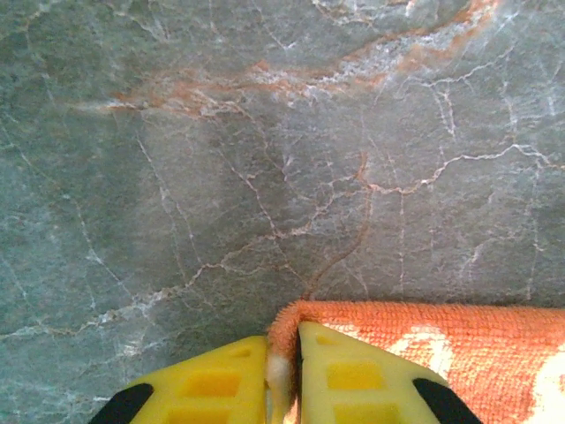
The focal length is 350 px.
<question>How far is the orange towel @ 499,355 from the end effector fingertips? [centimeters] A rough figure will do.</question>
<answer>6 cm</answer>
